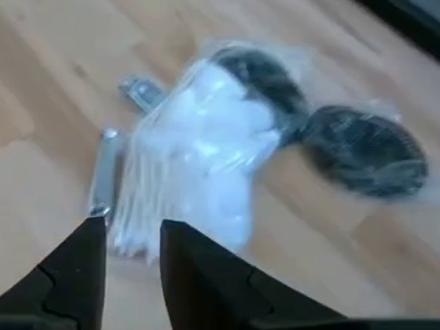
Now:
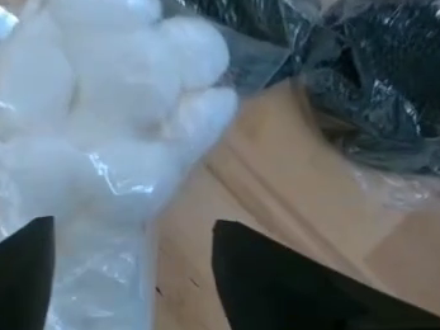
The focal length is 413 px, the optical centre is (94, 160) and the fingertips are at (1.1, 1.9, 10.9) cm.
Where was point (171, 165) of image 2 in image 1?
[255, 155]
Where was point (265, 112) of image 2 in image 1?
[288, 156]
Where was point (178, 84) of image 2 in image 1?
[253, 127]
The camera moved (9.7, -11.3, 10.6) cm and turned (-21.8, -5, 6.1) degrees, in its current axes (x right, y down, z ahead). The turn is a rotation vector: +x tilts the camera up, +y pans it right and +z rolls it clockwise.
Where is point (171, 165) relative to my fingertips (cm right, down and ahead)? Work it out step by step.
Match in image 1: (255, 155)
Lens distortion: small
Corrected for the turn = (255, 155) rotated by (21.8, 5, -6.1) degrees = (305, -37)
Disparity in y = -37 − 165 = -202 px
Pixels from centre = -37 − 160 = -197 px
Depth = (focal length × move down − pixels from centre × move ahead) ÷ disparity = (413 × (-11.3) − (-197) × 10.6) ÷ (-202) = (-4666.9 − (-2088.2)) ÷ (-202) = -2578.7 ÷ (-202) = 12.8 cm
Right of the camera = (x − centre x) × depth ÷ focal length = (171 − 94) × 12.8 ÷ 413 = 2.4 cm
Down from the camera = (y − centre y) × depth ÷ focal length = (165 − 160) × 12.8 ÷ 413 = 0.2 cm
From the fingertips = (right, down, depth) − fingertips = (2.4, 0.2, 12.8) − (1.1, 1.9, 10.9) = (1.3, -1.7, 1.9) cm
Would closing now pinch that exact spot? no
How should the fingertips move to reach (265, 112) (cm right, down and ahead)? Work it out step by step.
Match in image 1: (288, 156)
Lens distortion: small
Corrected for the turn = (288, 156) rotated by (21.8, 5, -6.1) degrees = (345, -41)
Disparity in y = -41 − 112 = -153 px
Pixels from centre = -41 − 160 = -201 px
Depth = (focal length × move down − pixels from centre × move ahead) ÷ disparity = (413 × (-11.3) − (-201) × 10.6) ÷ (-153) = (-4666.9 − (-2130.6)) ÷ (-153) = -2536.3 ÷ (-153) = 16.6 cm
Right of the camera = (x − centre x) × depth ÷ focal length = (265 − 94) × 16.6 ÷ 413 = 6.9 cm
Down from the camera = (y − centre y) × depth ÷ focal length = (112 − 160) × 16.6 ÷ 413 = -1.9 cm
From the fingertips = (right, down, depth) − fingertips = (6.9, -1.9, 16.6) − (1.1, 1.9, 10.9) = (5.8, -3.8, 5.7) cm
Would closing now pinch that exact spot? no
